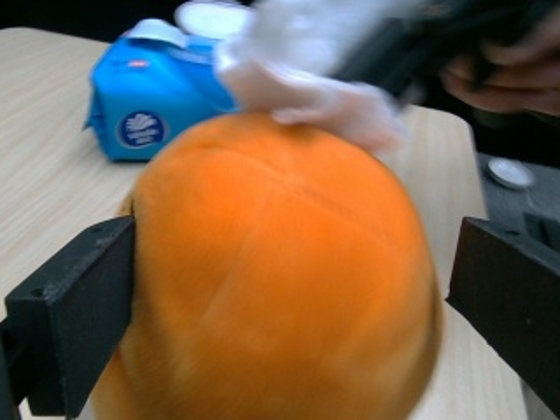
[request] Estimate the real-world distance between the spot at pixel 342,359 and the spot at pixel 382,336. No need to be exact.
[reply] around 12 mm
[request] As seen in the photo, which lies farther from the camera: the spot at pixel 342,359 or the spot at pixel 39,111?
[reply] the spot at pixel 39,111
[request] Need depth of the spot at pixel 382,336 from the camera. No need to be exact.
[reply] around 98 mm
